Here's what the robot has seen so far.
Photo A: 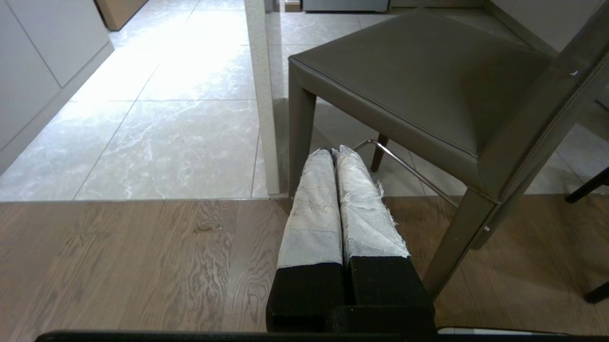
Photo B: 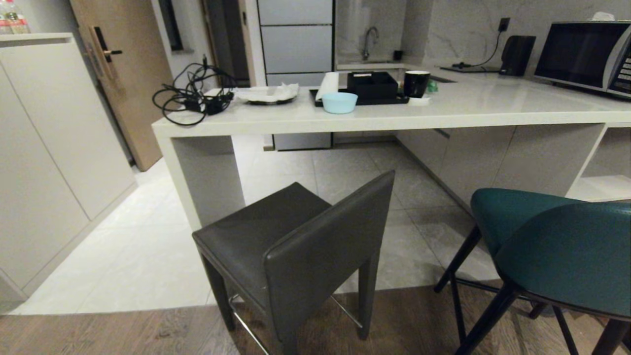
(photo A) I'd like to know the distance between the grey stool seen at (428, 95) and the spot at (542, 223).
Somewhere around 32.5 inches.
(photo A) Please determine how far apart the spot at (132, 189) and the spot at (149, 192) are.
Around 2.5 inches, point to point.
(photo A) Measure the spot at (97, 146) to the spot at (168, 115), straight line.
My estimate is 11.9 inches.
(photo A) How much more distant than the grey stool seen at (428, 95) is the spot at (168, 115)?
Close to 35.0 inches.
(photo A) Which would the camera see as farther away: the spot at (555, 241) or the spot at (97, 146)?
It's the spot at (97, 146).
